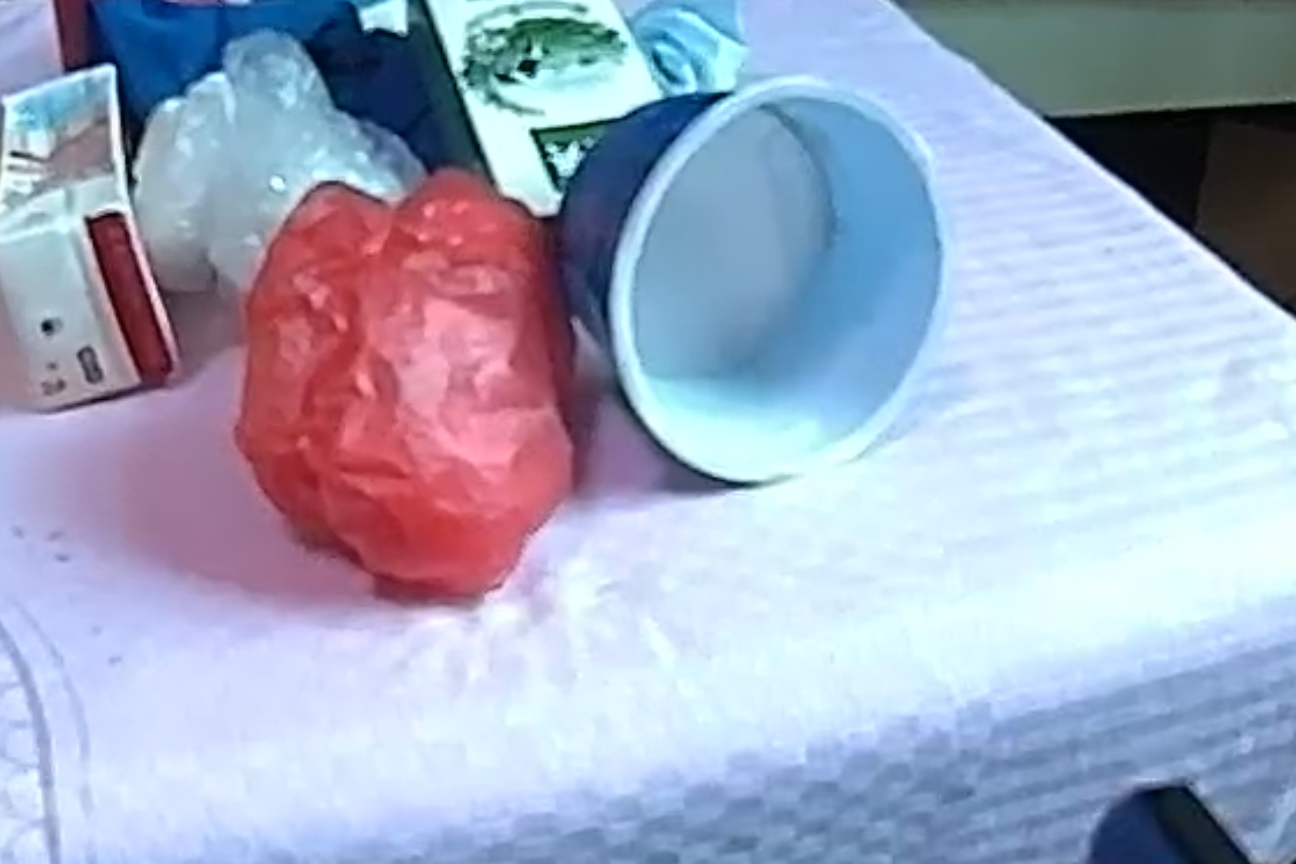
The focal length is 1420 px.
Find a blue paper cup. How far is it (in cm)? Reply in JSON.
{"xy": [759, 239], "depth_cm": 32.1}
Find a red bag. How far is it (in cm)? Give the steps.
Location: (411, 353)
Edge pixels: (404, 202), (404, 589)
Size in the image = 589 - 202 = 387 px
Real size ~ 7.8 cm
Depth = focal length * real size / size in the image = 1420 * 7.8 / 387 = 28.6 cm
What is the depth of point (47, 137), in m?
0.379
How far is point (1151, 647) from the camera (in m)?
0.266
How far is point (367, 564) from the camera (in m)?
0.274
